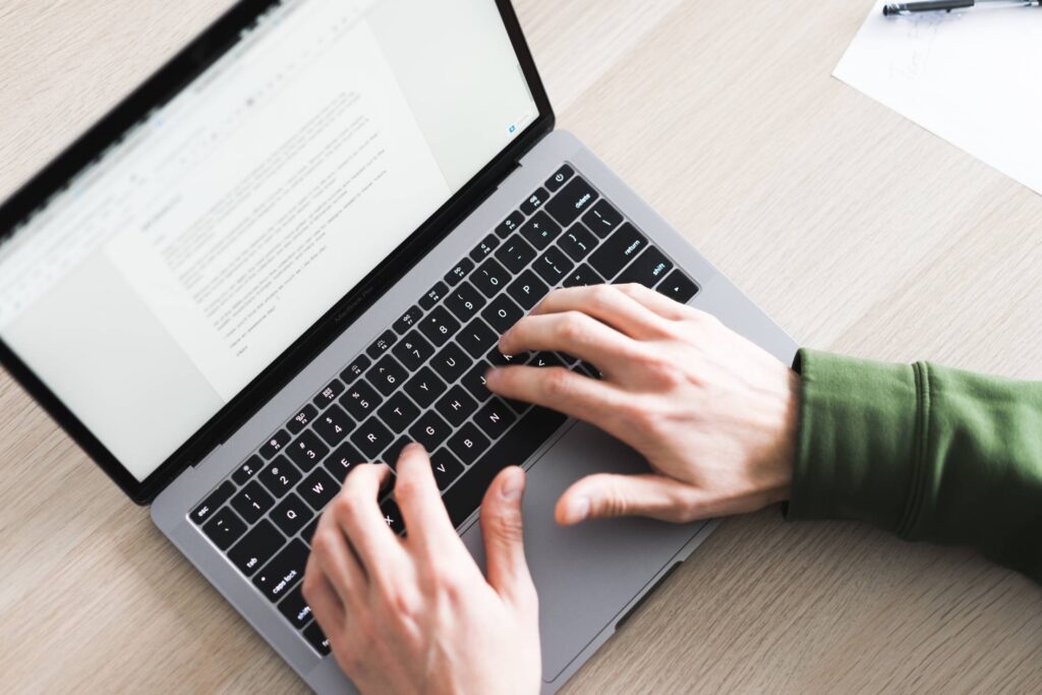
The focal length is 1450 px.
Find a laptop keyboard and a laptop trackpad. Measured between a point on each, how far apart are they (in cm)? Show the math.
Laptop keyboard: pixel (430, 390), depth ≈ 75.3 cm
Laptop trackpad: pixel (584, 548), depth ≈ 72.6 cm
Gap across the image ≈ 11.1 cm
Depth gap = 75.3 - 72.6 = 2.7 cm
Distance = √(gap across the image² + depth gap²) = √(11.1² + 2.7²) = 11.4 cm
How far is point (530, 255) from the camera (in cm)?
77.5
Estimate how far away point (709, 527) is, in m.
0.732
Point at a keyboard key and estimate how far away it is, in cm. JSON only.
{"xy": [500, 461], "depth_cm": 74.2}
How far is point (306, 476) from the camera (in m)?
0.740
